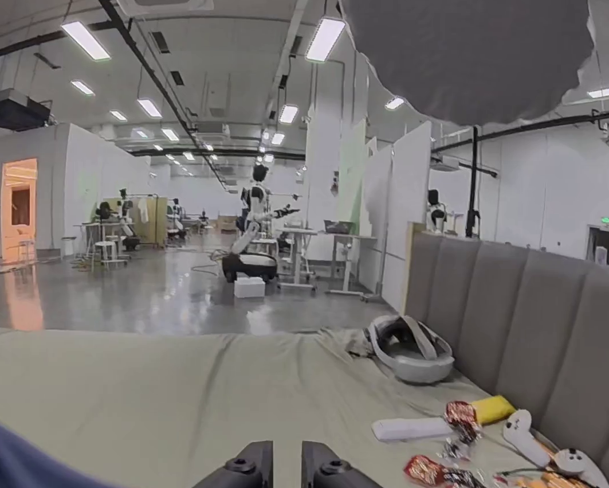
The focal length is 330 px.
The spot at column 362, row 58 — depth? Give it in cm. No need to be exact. 605 centimeters.
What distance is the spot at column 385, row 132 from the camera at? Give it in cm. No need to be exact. 683 centimeters.
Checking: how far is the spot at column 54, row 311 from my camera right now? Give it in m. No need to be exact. 2.71 meters.
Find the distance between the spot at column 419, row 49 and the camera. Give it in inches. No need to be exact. 38 inches.
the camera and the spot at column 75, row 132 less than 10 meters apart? Yes.
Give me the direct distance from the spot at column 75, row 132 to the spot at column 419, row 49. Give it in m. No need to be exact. 7.39 meters.
